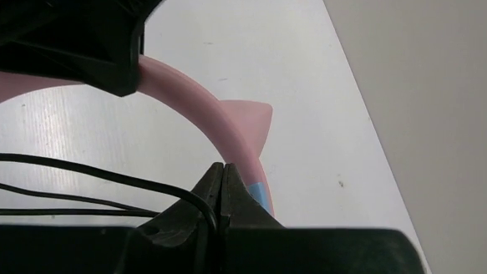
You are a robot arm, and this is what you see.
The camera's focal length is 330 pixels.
(1) In which lateral direction, left or right, does the pointed cat ear near (251, 117) sit relative to the gripper?
Solution: right
(2) What distance along the pointing axis separates the jaws from the pointed cat ear near (251, 117), in cm?
Solution: 5
(3) how far forward along the approach axis is the pink cat-ear headband relative to the finger tips
Use cm.
Solution: 3
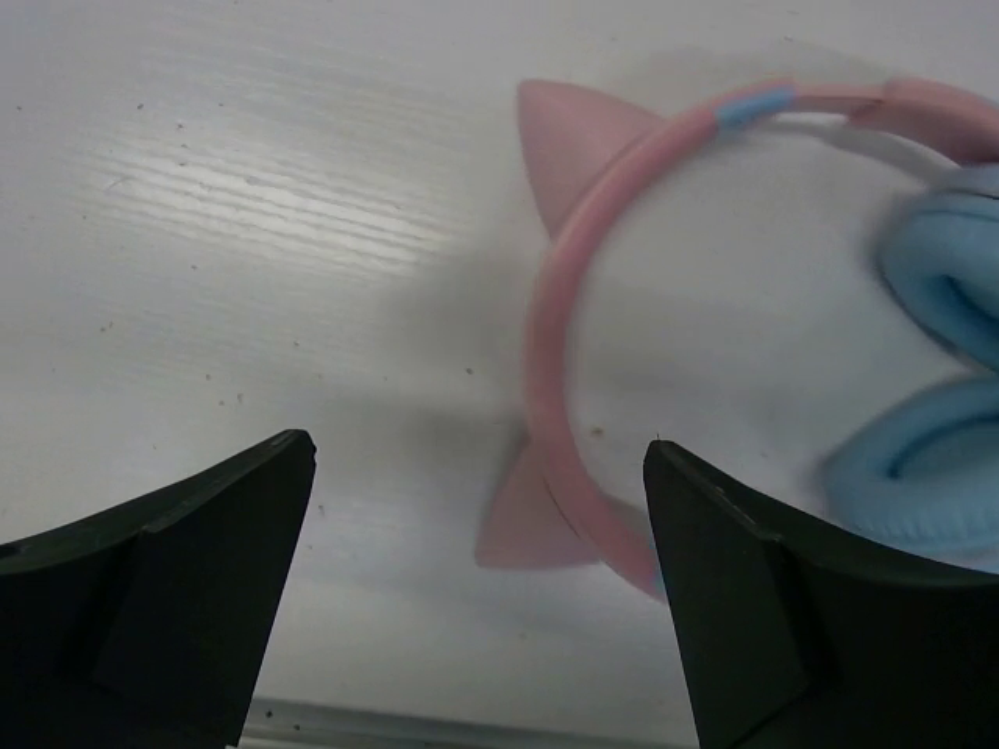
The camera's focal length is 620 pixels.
(4) In which lateral direction, left or right, does the ear cup near (913, 482) sit relative to the gripper?
Solution: right
(5) What distance along the pointing axis separates the jaws from the pink headband, in cm?
Solution: 12
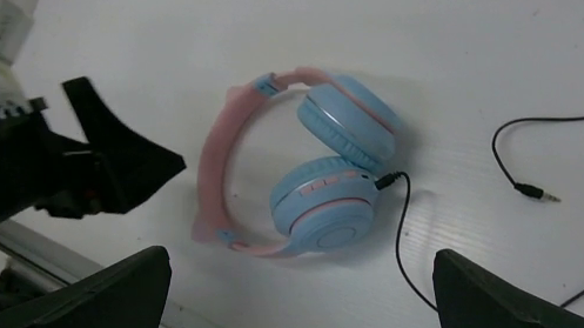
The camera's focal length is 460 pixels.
(6) In which lateral direction, left or right, does the pink headband sit relative to the gripper?
Solution: left
(7) What distance along the pointing axis separates the jaws from the blue ear cup near (323, 201), in cm?
Solution: 14
